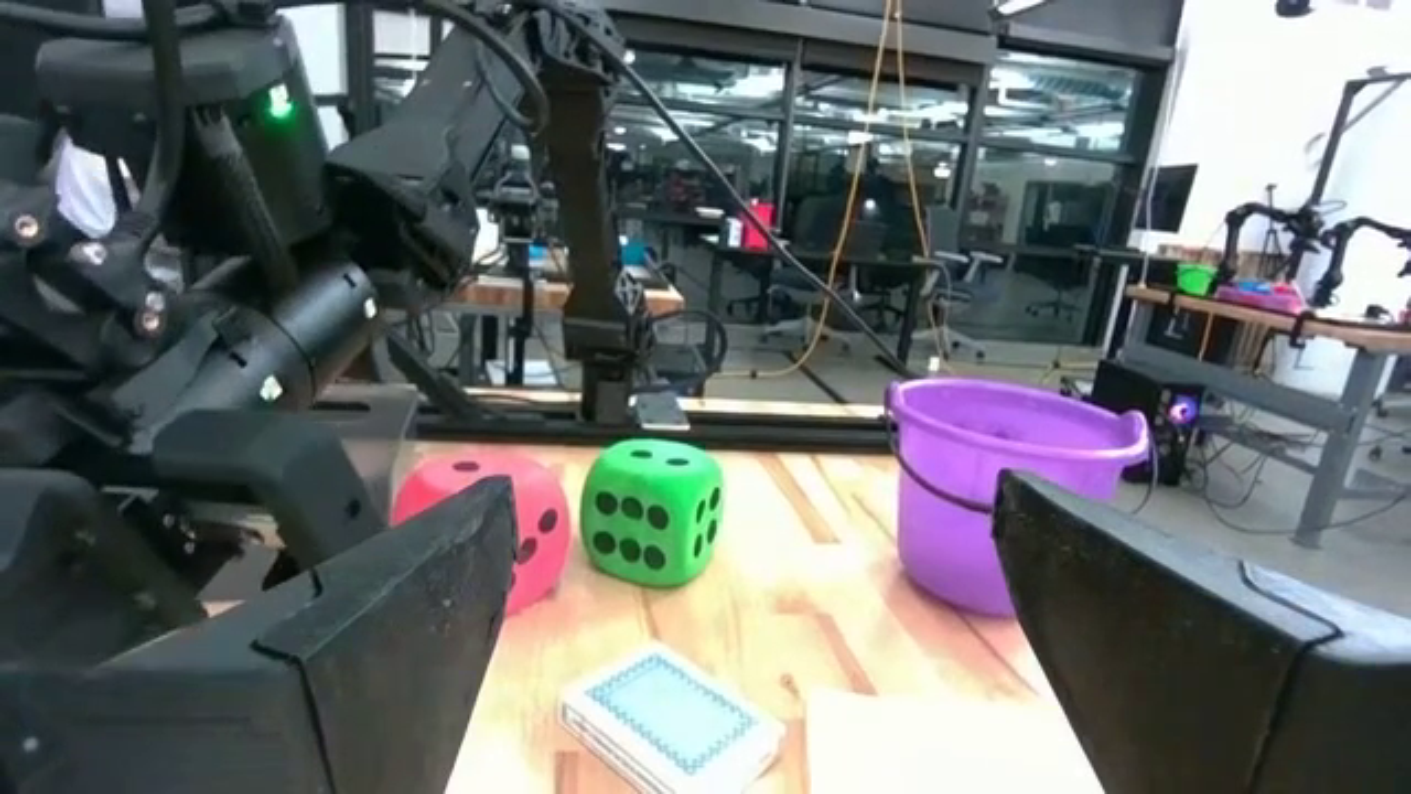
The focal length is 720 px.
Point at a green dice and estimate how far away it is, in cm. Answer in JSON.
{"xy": [653, 488], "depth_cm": 46.4}
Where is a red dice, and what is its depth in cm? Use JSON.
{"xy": [444, 473], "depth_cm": 43.9}
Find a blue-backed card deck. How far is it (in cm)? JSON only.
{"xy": [677, 735], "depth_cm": 33.1}
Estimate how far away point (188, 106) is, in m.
0.205
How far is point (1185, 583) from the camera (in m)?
0.070
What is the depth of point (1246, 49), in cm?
397.0
